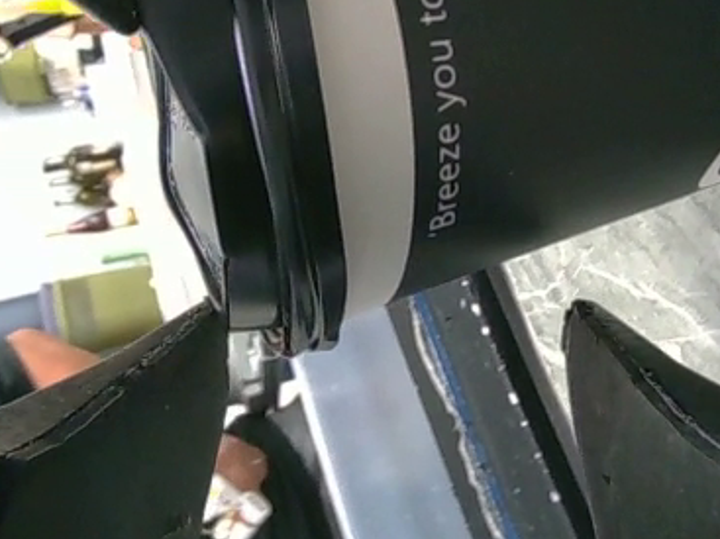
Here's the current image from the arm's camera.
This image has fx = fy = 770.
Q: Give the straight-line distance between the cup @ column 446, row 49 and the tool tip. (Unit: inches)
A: about 2.6 inches
